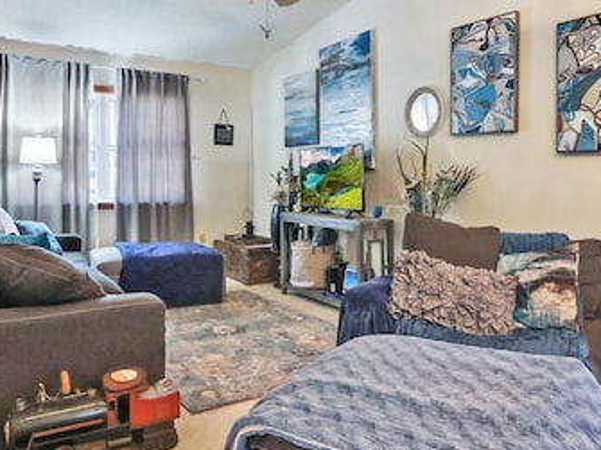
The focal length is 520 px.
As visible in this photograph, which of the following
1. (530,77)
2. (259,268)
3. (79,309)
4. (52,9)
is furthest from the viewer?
(259,268)

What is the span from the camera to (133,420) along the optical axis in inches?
83.9

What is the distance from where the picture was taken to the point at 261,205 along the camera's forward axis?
628 centimetres

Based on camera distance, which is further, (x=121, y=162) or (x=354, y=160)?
(x=121, y=162)

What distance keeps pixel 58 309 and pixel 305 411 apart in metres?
1.24

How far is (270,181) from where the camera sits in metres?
6.08

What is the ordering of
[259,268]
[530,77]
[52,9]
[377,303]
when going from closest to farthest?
[377,303] → [530,77] → [52,9] → [259,268]

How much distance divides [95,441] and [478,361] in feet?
5.04

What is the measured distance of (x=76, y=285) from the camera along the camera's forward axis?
2.23 metres

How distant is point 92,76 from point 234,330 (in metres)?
3.24

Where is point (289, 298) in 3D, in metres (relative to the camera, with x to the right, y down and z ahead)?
(-0.11, 0.65, 4.82)

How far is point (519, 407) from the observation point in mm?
1509

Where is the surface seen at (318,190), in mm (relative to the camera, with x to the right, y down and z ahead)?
(156, -323, 4768)

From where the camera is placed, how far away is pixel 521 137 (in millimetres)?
3532

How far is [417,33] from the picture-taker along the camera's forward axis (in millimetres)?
4128

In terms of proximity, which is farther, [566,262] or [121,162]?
[121,162]

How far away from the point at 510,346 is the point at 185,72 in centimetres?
469

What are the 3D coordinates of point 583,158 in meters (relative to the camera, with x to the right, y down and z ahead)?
(1.71, -0.41, 3.23)

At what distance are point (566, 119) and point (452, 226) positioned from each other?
3.74 feet

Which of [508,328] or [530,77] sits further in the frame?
[530,77]

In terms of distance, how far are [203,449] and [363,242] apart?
93.3 inches

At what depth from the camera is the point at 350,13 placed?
4706mm

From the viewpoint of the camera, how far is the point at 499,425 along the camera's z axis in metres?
1.41
